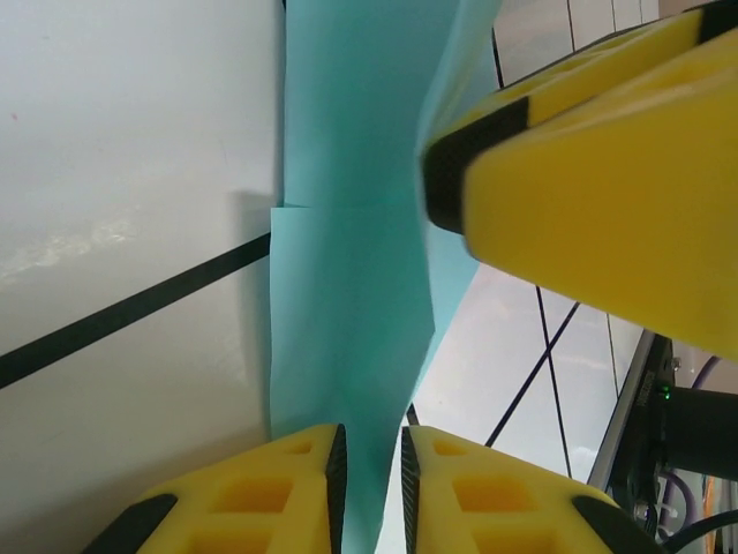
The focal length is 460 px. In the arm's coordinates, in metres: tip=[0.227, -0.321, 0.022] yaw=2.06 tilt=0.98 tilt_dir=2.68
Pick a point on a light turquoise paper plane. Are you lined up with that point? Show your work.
Light turquoise paper plane: pixel (373, 282)
Going straight down, the gripper lands at: (359, 442)
Error right in the picture ≈ 0.004 m
Error up in the picture ≈ 0.034 m
Picture right, in the arm's axes = (cos(yaw), sin(yaw)) = (cos(2.06), sin(2.06)) = (-0.470, 0.883)
Picture up, in the arm's axes = (-sin(yaw), cos(yaw)) = (-0.883, -0.470)
Move = error right * picture right + error up * picture up = 0.004 * (-0.470, 0.883) + 0.034 * (-0.883, -0.470) = (-0.032, -0.012) m
New position = tip + move = (0.227, -0.321) + (-0.032, -0.012) = (0.195, -0.333) m
Distance to move = sqrt((-0.032)^2 + (-0.012)^2) = 0.034 m
Lined up (within 0.02 m)? 0.034 >= 0.02, so no
